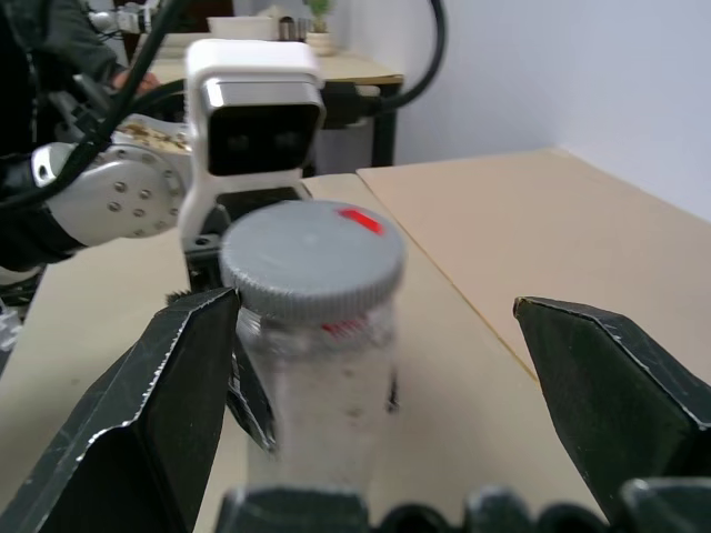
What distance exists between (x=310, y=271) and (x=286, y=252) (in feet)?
0.038

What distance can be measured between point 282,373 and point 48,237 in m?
0.182

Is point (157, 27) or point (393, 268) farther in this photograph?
point (157, 27)

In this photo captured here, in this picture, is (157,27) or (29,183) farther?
(29,183)

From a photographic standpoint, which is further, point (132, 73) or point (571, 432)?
point (132, 73)

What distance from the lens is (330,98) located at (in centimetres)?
17.7

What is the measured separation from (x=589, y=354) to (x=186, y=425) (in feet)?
0.225

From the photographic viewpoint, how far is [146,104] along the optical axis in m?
0.189

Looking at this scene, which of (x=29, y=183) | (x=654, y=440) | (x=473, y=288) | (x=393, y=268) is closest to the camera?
(x=654, y=440)

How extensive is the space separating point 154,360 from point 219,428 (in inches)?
1.07

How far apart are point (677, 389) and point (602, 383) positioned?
1.2cm

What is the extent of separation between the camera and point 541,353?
0.304ft

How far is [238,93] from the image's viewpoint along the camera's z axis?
149 mm

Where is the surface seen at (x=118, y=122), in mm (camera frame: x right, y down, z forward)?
(-95, -60, 179)

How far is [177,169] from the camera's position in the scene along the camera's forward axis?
21.7cm

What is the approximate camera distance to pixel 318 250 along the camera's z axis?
118mm

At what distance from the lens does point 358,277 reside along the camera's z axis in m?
0.107

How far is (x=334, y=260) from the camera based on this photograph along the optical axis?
4.46 inches

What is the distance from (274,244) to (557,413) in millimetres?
78

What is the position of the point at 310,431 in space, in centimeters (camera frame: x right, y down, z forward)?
(-1.1, 4.7, 12.4)

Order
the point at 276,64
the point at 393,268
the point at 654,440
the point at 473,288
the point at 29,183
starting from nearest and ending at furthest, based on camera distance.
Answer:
1. the point at 654,440
2. the point at 393,268
3. the point at 276,64
4. the point at 29,183
5. the point at 473,288

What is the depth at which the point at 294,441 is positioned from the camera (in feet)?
0.408

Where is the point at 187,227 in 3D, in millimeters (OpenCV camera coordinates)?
(-71, -18, 194)
